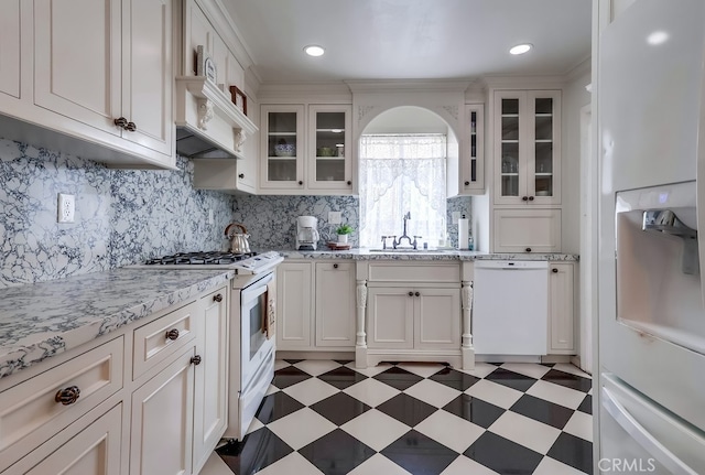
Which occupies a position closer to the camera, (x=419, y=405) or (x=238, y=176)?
(x=419, y=405)

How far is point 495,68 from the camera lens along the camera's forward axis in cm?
255

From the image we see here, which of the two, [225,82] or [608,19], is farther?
[225,82]

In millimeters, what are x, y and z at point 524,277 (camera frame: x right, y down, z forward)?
(1357, 312, 2508)

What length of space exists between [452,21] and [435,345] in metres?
2.25

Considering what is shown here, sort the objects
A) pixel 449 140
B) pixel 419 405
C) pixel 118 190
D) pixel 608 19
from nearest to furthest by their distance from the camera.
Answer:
1. pixel 608 19
2. pixel 118 190
3. pixel 419 405
4. pixel 449 140

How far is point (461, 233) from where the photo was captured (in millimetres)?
3020

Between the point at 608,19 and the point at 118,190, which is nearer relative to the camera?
the point at 608,19

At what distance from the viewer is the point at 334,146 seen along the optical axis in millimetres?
2895

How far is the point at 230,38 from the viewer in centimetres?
205

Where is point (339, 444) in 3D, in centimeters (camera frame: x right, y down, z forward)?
(-6, 104, 161)

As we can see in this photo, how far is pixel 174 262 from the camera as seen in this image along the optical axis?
63.7 inches

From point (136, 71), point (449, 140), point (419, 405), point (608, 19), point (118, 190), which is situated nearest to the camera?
point (608, 19)

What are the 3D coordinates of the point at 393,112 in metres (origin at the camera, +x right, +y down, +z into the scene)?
(0.41, -1.25, 3.19)

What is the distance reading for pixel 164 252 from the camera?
1.95 m

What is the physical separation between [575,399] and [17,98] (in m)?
2.92

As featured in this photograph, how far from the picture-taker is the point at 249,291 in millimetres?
1695

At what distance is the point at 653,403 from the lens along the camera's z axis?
2.39ft

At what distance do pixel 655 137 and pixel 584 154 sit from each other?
2.15m

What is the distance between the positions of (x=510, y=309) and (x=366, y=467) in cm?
167

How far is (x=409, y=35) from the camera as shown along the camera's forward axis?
6.88ft

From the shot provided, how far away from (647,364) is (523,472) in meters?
1.04

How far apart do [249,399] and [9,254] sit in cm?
118
